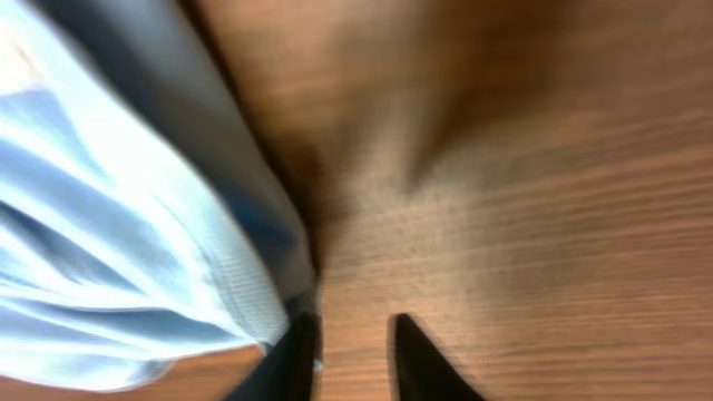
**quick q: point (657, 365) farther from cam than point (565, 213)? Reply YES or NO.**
YES

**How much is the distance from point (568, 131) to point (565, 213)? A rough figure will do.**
3 centimetres

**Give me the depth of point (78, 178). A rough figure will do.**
11 centimetres

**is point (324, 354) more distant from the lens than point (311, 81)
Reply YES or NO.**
YES

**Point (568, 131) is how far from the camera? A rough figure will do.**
9 centimetres

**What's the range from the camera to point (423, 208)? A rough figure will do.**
12 centimetres

